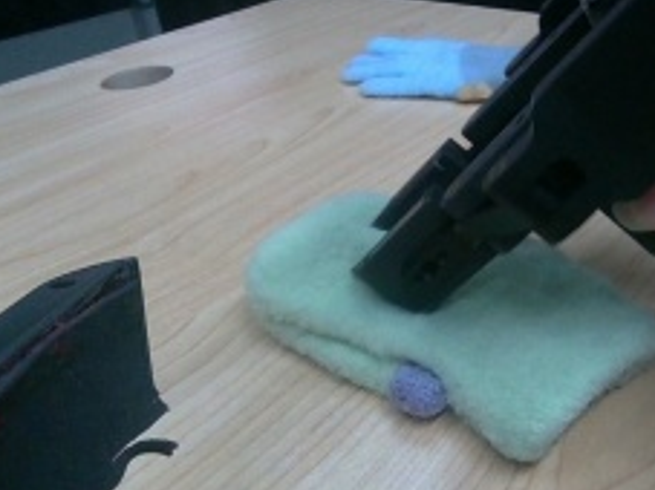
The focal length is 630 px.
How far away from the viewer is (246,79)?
42.3 cm

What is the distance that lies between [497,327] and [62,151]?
27.7cm

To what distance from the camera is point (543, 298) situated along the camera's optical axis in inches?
6.74

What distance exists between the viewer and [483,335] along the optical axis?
16.3cm

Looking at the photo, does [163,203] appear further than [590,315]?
Yes

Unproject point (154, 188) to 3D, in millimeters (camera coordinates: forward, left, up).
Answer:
(303, 80, 26)

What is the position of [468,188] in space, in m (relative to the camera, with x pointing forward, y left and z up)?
(0.141, -0.032, 0.013)

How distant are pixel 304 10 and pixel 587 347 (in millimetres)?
476

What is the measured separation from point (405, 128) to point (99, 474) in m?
0.27

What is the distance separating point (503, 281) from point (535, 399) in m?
0.04

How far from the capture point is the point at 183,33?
542 millimetres

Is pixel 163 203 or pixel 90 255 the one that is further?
pixel 163 203

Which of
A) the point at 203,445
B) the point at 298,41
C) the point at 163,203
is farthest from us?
the point at 298,41

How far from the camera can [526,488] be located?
0.14 meters

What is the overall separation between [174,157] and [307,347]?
17.6 cm

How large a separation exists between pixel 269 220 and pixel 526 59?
125 millimetres

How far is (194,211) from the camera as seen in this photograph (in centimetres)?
27.8

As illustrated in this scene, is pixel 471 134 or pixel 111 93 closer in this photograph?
pixel 471 134

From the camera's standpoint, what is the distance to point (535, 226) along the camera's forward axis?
12.7 centimetres

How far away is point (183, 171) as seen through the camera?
315 millimetres

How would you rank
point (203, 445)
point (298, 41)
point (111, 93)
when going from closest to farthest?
point (203, 445)
point (111, 93)
point (298, 41)

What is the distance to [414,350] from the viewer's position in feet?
0.54

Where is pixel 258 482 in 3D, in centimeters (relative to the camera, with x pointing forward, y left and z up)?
(15.6, 1.7, -5.9)
